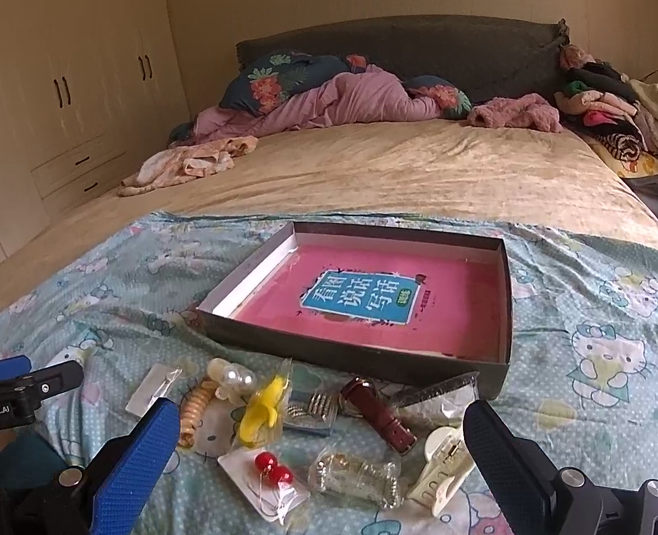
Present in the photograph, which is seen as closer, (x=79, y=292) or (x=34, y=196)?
(x=79, y=292)

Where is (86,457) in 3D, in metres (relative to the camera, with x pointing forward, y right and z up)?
(0.243, -0.240, -0.179)

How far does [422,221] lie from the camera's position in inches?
21.48

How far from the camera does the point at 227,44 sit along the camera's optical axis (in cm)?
228.5

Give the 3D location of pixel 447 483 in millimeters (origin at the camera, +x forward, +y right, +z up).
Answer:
(185, 78, -137)

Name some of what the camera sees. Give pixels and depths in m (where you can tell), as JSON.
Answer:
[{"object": "jewelry", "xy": [319, 406], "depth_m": 0.257}, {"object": "dark tray", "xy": [503, 299]}, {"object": "bed", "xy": [610, 387], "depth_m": 0.224}]

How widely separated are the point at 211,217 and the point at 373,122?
107.7 centimetres

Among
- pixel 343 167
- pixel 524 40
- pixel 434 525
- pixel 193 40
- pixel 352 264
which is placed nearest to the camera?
pixel 434 525

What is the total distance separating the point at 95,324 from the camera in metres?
0.409

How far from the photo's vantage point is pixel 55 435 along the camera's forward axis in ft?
0.853

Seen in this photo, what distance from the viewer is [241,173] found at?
3.202ft

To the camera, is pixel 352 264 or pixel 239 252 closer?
pixel 352 264

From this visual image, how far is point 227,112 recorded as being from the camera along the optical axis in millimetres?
1448

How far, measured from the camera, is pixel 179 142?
144.9 cm

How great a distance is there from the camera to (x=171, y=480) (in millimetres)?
224

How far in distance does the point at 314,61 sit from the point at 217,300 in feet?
5.171

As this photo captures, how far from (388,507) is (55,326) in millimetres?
524

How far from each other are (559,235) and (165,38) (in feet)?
10.444
